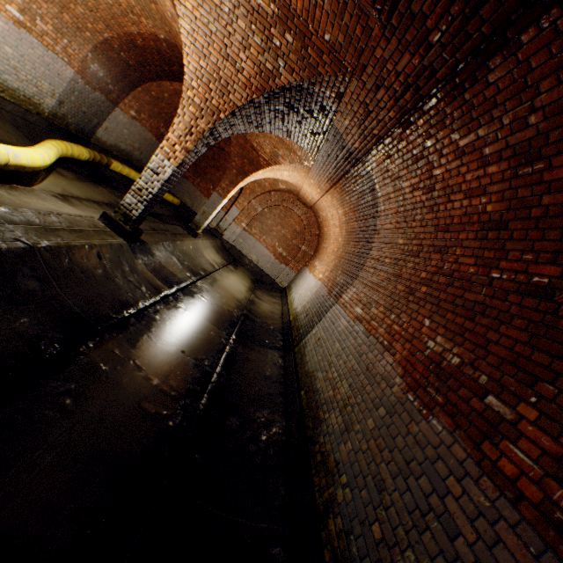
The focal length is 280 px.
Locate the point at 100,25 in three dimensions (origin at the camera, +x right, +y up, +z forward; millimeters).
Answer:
(-4761, 6754, 7414)

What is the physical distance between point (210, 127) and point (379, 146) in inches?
123

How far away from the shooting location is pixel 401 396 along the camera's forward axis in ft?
9.95

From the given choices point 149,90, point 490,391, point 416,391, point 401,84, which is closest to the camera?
point 490,391

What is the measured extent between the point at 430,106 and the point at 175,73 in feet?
32.9

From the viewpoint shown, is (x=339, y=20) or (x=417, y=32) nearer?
(x=417, y=32)

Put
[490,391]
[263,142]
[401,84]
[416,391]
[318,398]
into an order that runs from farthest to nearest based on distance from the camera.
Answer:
[263,142]
[318,398]
[401,84]
[416,391]
[490,391]

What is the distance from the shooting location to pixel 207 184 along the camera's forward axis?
15.7m

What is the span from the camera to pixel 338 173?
7.05 m

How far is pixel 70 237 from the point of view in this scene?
14.3ft

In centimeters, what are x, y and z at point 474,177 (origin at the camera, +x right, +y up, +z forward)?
(208, 112, 304)

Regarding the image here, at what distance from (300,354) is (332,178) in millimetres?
4754

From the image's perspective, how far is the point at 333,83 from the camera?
4.11 meters

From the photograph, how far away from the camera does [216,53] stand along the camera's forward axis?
4.70 m

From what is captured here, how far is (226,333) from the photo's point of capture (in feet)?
22.4

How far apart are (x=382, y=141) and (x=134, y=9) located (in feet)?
24.4

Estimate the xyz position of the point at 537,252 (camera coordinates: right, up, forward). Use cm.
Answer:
(212, 24, 233)

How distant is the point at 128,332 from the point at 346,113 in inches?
189

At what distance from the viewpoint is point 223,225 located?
15.1 m

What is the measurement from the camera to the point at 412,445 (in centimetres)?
253

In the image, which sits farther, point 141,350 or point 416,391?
point 141,350

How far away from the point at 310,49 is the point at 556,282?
13.1 ft

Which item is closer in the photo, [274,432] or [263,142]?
[274,432]
